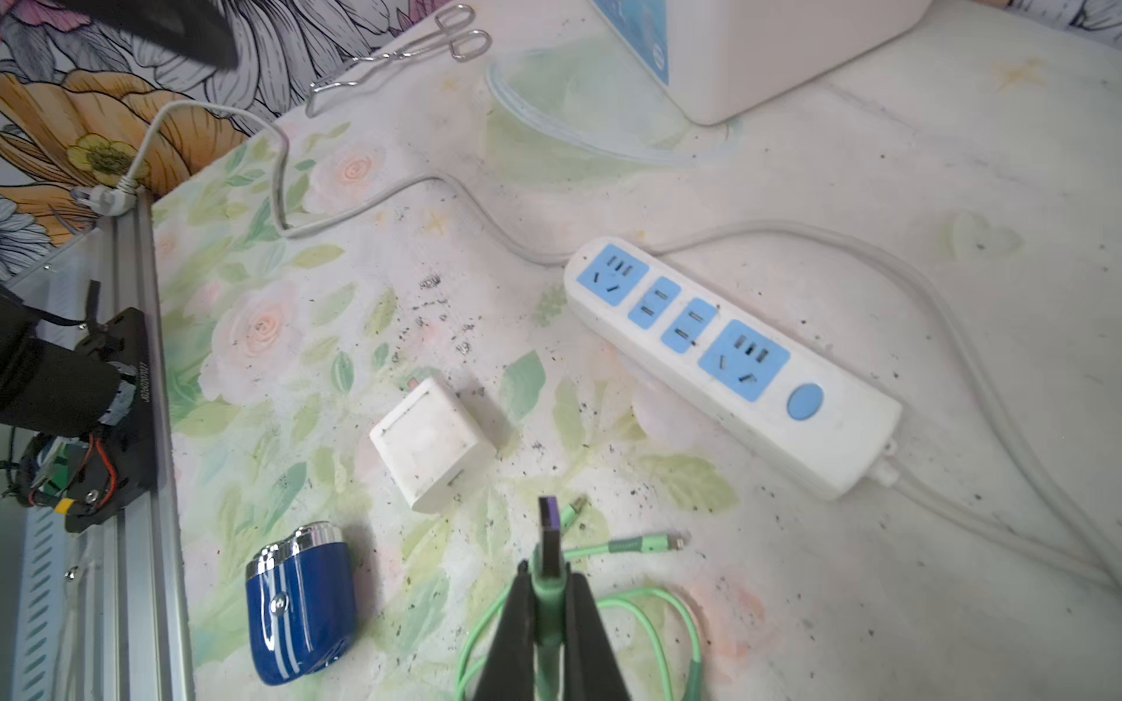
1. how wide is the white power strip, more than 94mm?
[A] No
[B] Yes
A
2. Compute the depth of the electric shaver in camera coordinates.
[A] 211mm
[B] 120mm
A
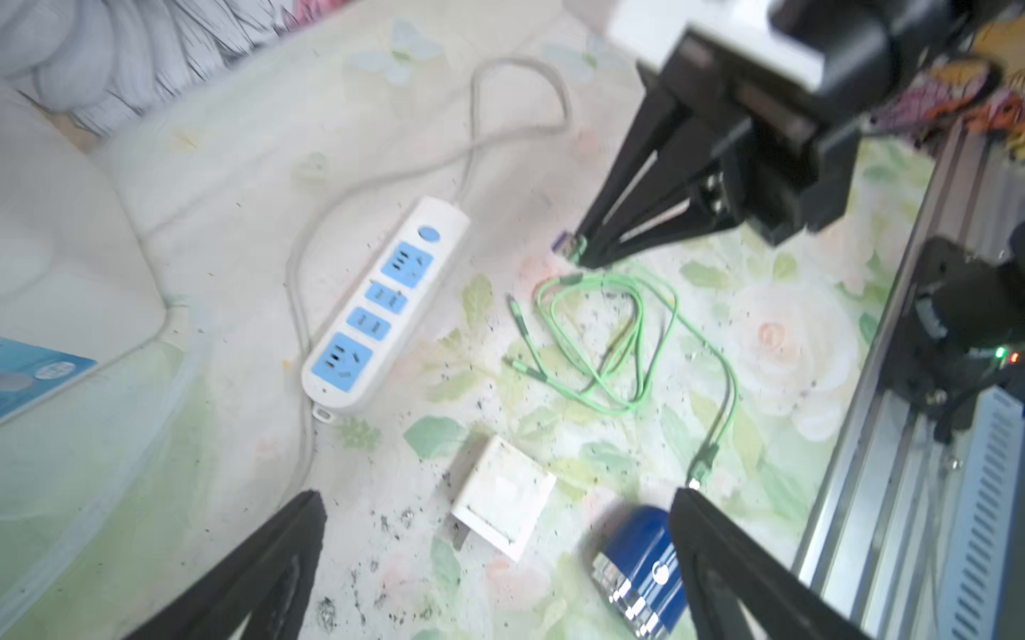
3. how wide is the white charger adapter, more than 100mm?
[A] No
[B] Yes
A
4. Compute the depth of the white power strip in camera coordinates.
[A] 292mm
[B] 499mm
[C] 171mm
A
